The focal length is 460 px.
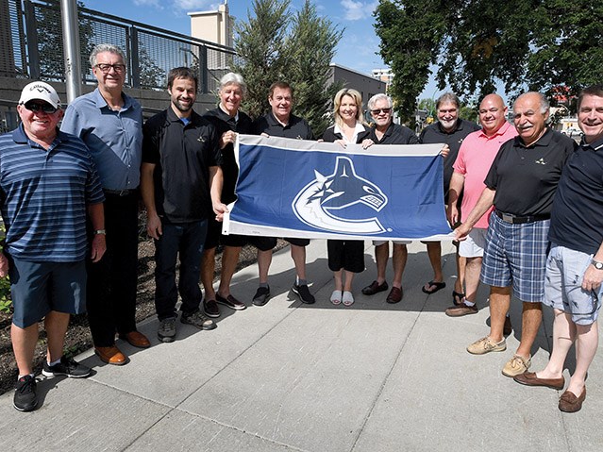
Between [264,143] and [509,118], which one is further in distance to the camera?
[509,118]

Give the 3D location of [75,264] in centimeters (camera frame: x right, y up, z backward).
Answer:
(-152, -26, -313)

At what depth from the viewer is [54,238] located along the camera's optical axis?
116 inches

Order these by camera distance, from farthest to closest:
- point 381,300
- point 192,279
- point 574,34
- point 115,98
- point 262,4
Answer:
point 574,34 → point 262,4 → point 381,300 → point 192,279 → point 115,98

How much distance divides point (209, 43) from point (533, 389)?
36.8 feet

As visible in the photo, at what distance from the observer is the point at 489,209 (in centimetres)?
409

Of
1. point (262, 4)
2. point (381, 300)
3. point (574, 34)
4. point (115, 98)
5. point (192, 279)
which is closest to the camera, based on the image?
point (115, 98)

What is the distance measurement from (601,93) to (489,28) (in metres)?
21.4

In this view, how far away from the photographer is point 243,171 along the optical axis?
4392 mm

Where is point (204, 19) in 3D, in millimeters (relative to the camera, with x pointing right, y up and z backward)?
(-6387, 13598, -30256)

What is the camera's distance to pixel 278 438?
9.00 ft

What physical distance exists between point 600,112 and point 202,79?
10630 mm

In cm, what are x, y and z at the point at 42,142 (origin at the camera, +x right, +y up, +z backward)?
(-160, 51, -287)

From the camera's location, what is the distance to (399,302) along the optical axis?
5036 millimetres

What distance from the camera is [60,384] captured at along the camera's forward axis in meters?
3.24

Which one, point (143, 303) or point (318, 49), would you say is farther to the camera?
point (318, 49)

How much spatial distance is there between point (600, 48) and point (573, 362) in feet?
53.7

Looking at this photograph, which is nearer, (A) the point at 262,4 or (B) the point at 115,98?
(B) the point at 115,98

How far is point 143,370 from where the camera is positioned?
137 inches

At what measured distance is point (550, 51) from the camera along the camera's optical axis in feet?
56.4

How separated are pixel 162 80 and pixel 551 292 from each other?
9687 millimetres

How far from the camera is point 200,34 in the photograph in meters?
30.7

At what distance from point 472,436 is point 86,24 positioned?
31.2ft
